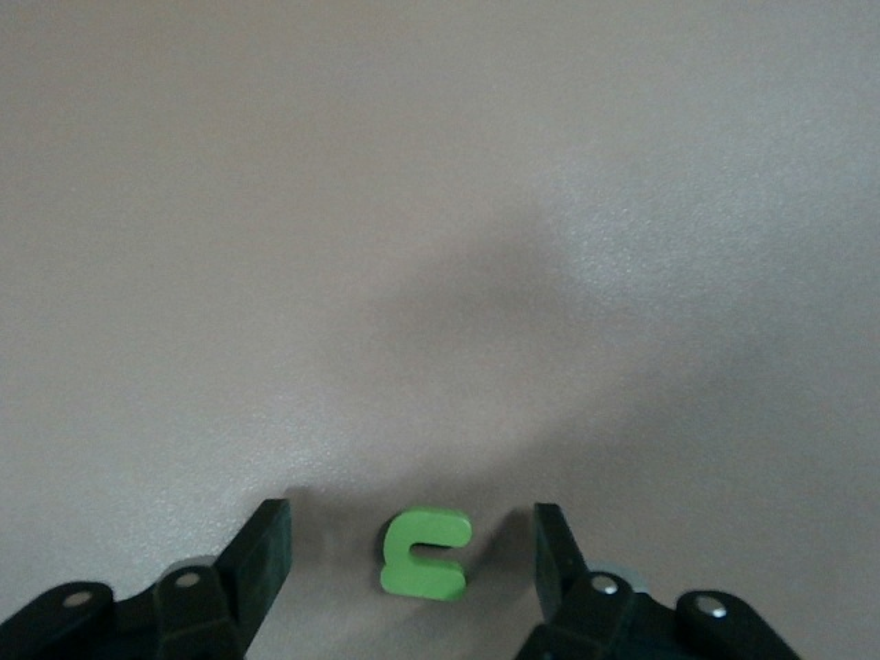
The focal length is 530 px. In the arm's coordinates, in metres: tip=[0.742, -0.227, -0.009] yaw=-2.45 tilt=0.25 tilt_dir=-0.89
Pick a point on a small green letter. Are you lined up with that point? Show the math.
Small green letter: pixel (407, 574)
Spot straight below the gripper: (410, 537)
Gap right in the image ~ -0.001 m
Gap up in the image ~ -0.007 m
Image right, in the arm's axes = (cos(yaw), sin(yaw)) = (cos(-2.45), sin(-2.45)) = (-0.770, -0.638)
Image up, in the arm's axes = (-sin(yaw), cos(yaw)) = (0.638, -0.770)
Move = gap right * image right + gap up * image up = -0.001 * (-0.770, -0.638) + (-0.007) * (0.638, -0.770) = (-0.004, 0.006) m
Goal = tip + move = (0.742, -0.227) + (-0.004, 0.006) = (0.738, -0.221) m
Length of the move = sqrt((-0.004)**2 + 0.006**2) = 0.007 m
Lined up (within 0.02 m)? 0.007 < 0.02, so yes
